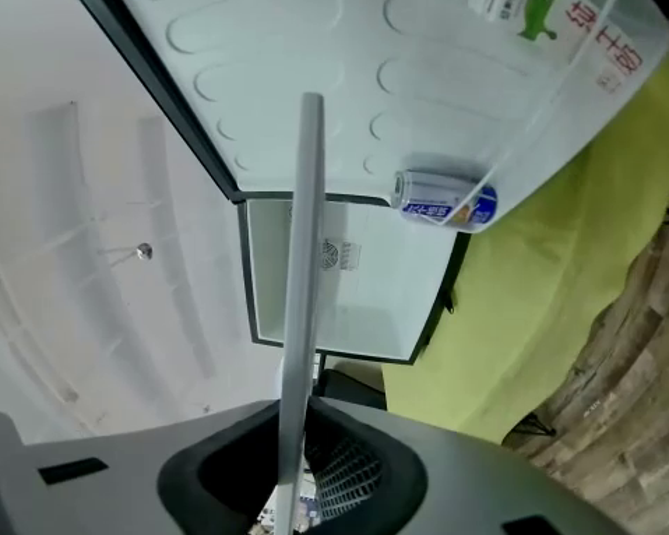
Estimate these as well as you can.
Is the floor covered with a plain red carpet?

No, the floor has a wood-plank appearance rather than a red carpet.

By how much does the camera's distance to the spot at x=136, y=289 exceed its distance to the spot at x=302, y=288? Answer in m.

About 2.04m.

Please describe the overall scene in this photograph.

The photograph shows an open white compartment with dark edging, resembling a small fridge, with a single can in it. Part of a grey and black gripper device appears in the foreground. The surroundings include a covered surface, a patterned floor and a pale ceiling, all seen from a tilted viewpoint.

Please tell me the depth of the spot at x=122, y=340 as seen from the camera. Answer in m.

1.85m or so.

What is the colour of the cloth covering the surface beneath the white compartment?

The cloth is yellow-green.

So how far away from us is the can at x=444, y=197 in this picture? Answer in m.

Roughly 0.25m from the viewpoint.

